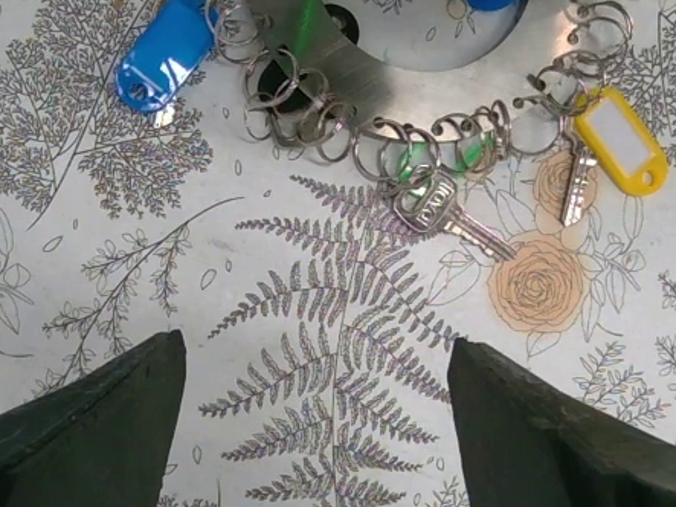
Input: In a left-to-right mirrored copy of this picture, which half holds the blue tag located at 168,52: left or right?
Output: right
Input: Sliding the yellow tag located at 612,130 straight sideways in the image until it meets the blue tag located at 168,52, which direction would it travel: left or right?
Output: left
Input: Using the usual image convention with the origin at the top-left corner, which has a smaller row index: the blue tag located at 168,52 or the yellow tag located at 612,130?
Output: the blue tag
